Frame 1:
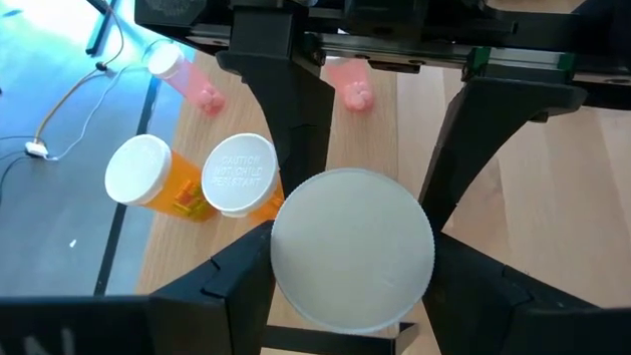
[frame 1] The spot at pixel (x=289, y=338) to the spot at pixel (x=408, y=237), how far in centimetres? 10.6
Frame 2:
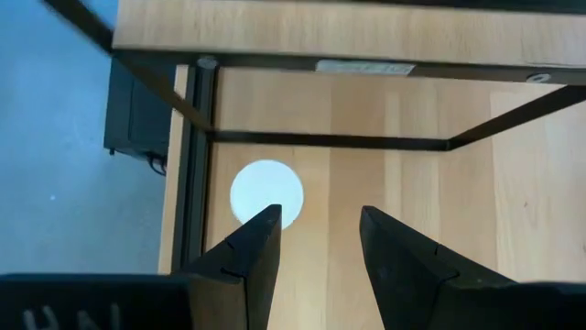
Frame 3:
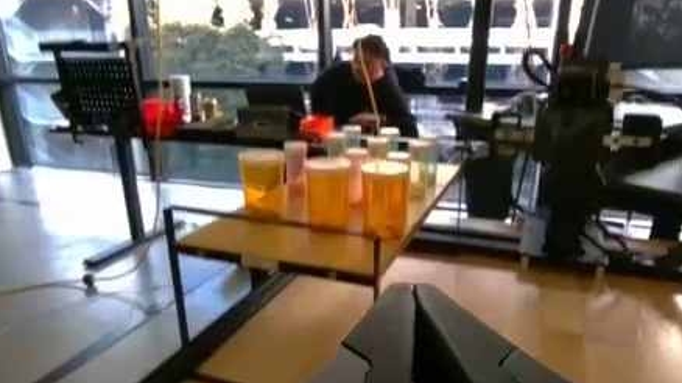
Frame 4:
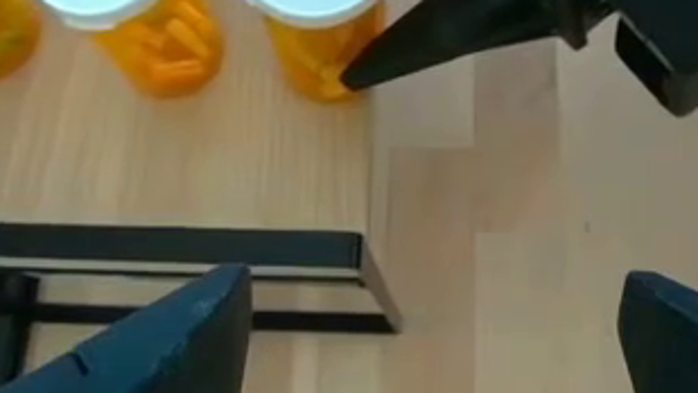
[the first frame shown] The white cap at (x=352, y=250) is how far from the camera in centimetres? 10.0
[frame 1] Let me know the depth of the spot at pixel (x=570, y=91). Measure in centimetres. 9.0
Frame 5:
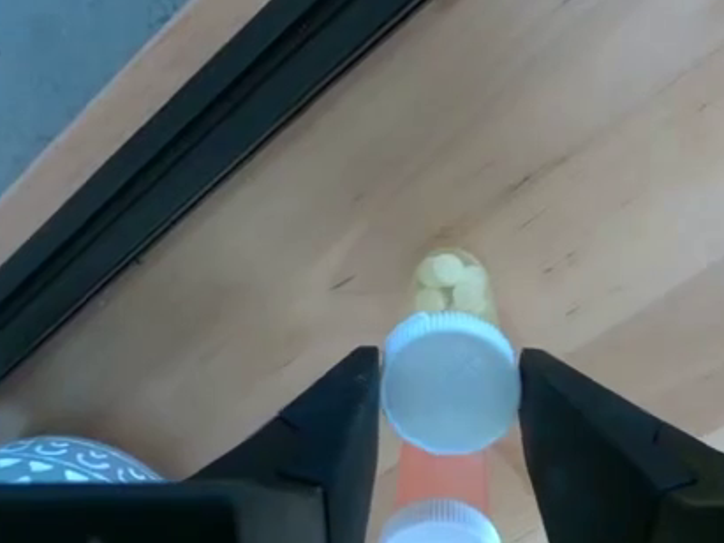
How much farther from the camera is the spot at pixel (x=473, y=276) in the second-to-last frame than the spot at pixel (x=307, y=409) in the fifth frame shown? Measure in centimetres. 31.0
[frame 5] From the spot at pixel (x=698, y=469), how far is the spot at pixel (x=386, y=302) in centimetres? 10.2
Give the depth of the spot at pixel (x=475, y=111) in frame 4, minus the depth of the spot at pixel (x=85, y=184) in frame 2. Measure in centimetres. -60.2
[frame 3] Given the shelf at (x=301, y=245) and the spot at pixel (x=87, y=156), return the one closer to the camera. shelf at (x=301, y=245)
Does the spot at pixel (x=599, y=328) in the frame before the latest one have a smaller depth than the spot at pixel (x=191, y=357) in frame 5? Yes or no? No.
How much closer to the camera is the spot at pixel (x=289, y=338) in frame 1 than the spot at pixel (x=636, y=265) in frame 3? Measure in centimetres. 55.1
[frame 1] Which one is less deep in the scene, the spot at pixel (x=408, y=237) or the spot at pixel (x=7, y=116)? spot at pixel (x=408, y=237)
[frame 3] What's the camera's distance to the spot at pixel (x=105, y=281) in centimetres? 255.0
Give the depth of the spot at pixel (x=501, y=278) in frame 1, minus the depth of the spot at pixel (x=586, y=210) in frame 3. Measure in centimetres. -65.7
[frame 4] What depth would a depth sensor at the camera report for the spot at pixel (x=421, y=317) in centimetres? 38.5
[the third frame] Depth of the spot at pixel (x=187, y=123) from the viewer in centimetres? 267.3
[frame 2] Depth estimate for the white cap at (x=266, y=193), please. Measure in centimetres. 18.5
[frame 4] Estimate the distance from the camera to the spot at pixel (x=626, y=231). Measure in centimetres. 38.6
